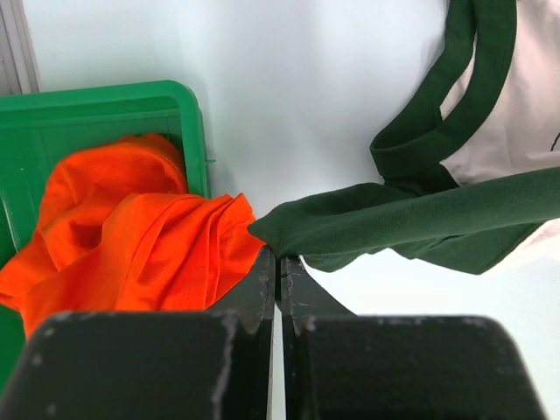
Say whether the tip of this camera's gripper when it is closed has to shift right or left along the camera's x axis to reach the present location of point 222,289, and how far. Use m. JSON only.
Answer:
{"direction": "left", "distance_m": 0.042}

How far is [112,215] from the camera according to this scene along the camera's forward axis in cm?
26.8

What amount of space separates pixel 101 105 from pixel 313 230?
0.21 m

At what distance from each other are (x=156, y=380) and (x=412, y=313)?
34.2 centimetres

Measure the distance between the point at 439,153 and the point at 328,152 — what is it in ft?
0.30

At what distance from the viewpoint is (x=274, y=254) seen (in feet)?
0.44

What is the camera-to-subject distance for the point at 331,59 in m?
0.28

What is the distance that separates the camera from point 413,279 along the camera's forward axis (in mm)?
323

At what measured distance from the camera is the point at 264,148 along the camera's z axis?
0.31 m

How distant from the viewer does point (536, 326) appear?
1.053 ft

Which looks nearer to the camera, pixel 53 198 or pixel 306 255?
pixel 306 255

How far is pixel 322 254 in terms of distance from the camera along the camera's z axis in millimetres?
142

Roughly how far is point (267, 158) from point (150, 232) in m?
0.13

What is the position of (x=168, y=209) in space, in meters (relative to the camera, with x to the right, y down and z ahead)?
(-0.078, -0.002, 0.232)

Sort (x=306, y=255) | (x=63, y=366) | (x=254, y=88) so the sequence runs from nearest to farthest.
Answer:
(x=63, y=366) → (x=306, y=255) → (x=254, y=88)

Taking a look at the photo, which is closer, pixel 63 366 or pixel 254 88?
pixel 63 366

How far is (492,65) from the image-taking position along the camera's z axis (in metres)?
0.26

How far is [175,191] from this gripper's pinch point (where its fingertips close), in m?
0.14

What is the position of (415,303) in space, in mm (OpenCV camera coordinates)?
(128, 87, 329)

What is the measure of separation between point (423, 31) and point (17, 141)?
38.3cm

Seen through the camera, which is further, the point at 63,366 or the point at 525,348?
the point at 525,348

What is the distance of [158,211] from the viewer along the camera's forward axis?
0.23 m

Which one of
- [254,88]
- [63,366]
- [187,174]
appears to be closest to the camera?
[63,366]

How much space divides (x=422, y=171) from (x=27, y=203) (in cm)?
38.3

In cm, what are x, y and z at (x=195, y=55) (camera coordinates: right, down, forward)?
(-7.6, -13.6, 29.5)

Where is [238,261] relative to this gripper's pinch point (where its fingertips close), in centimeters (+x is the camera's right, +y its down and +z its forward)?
(-3.2, 1.9, 11.2)

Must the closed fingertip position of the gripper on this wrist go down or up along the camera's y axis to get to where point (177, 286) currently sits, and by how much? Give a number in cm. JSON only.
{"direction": "down", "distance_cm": 3.2}
